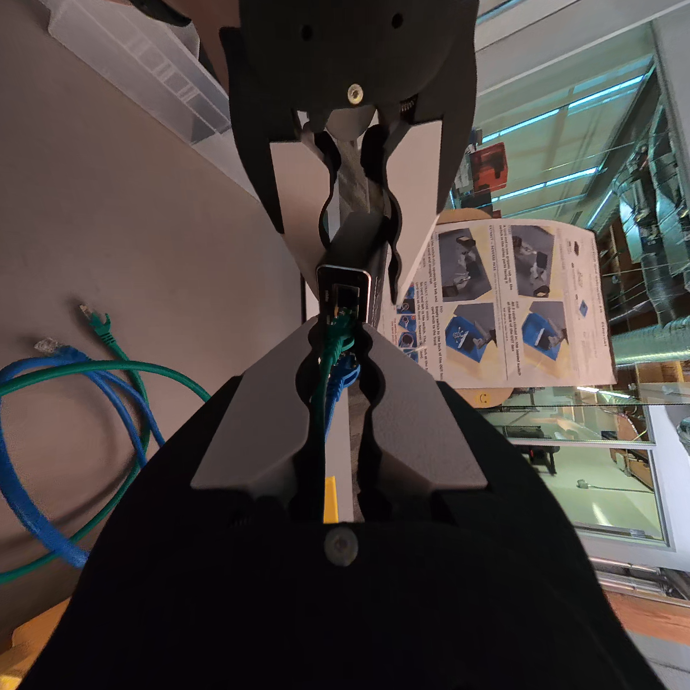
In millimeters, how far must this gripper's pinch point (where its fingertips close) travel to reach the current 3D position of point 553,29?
3789

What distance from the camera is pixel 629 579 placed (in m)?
3.257

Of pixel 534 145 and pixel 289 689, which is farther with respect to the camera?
pixel 534 145

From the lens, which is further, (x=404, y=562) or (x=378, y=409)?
(x=378, y=409)

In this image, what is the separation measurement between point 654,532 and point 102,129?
4.863m

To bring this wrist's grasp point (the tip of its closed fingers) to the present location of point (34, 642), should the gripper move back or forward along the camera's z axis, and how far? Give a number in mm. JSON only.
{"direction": "forward", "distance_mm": 29}

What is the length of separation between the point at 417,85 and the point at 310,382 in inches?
4.62

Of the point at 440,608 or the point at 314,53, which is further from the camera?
the point at 314,53

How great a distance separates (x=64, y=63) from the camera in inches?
10.14

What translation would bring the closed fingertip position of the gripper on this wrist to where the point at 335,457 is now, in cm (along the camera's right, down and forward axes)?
(-1.9, 24.6, 44.8)

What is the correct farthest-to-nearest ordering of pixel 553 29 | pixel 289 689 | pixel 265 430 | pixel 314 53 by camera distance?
pixel 553 29 → pixel 314 53 → pixel 265 430 → pixel 289 689

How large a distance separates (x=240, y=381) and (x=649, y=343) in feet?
17.107

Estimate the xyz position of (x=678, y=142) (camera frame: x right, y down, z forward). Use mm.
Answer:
(2423, -1469, 2104)

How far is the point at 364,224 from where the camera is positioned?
0.167 metres

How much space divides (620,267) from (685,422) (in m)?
3.279

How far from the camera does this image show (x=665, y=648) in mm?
3222

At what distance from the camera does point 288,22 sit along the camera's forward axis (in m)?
0.095

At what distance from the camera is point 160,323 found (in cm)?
31.1

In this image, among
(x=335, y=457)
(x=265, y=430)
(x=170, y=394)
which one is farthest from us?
(x=335, y=457)

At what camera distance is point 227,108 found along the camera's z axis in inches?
12.15

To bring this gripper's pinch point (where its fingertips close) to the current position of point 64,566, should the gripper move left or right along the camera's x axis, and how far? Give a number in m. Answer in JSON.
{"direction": "left", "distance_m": 0.217}

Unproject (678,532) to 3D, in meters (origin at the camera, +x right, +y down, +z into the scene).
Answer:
(3.229, 1.813, 2.801)

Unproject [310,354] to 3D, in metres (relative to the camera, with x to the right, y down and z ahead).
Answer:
(-0.013, 0.004, 0.107)

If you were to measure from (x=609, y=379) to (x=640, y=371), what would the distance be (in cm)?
538.0

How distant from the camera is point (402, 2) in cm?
9.4

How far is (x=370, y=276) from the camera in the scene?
0.135 metres

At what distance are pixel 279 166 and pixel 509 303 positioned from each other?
1.497 ft
